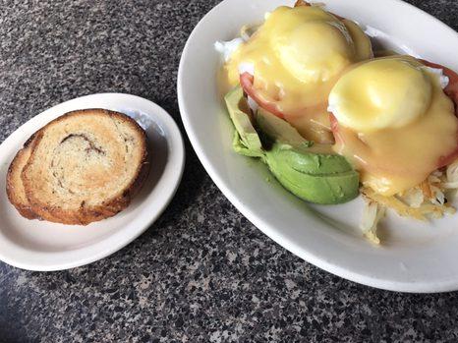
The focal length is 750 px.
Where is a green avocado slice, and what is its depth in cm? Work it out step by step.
Location: (291, 155)
Edge pixels: (225, 101), (352, 199)
Size in pixels = sqrt((352 - 225)^2 + (199 - 101)^2) = 160 px
Actual size: about 10.2 cm
Depth = focal length * actual size / size in pixels = 750 * 10.2 / 160 = 47.8 cm
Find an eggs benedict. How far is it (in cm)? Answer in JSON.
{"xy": [354, 118], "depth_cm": 47.4}
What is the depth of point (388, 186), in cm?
47.4
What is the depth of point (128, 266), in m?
0.485
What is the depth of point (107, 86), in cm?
61.1
